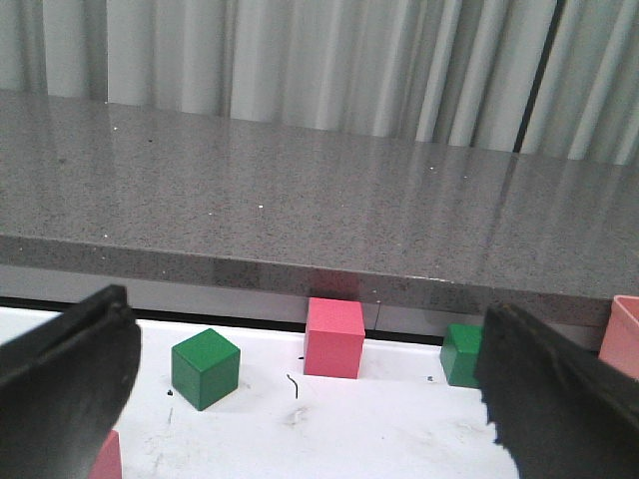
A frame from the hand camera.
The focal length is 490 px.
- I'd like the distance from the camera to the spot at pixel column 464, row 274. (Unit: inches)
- 22.8 inches
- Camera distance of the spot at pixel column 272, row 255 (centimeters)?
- 56.3 centimeters
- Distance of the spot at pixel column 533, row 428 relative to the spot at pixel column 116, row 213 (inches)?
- 23.8 inches
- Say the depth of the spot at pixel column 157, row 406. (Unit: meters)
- 0.469 meters
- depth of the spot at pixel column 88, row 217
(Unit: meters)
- 0.597 meters
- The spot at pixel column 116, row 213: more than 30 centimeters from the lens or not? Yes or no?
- yes
